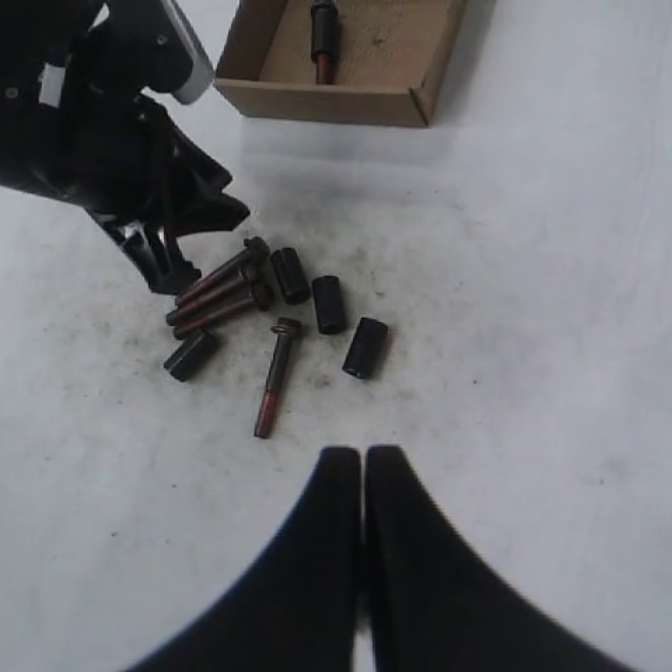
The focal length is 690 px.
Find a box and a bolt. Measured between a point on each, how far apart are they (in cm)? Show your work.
Box: pixel (396, 48), depth ≈ 48.8 cm
Bolt: pixel (287, 329), depth ≈ 42.5 cm
Gap in the image plane ≈ 20.9 cm
Depth gap = 48.8 − 42.5 = 6.3 cm
Total distance = √(gap in the image plane² + depth gap²) = √(20.9² + 6.3²) = 21.8 cm
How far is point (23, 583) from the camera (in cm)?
43.8
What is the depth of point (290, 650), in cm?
6.2
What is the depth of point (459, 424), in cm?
38.1
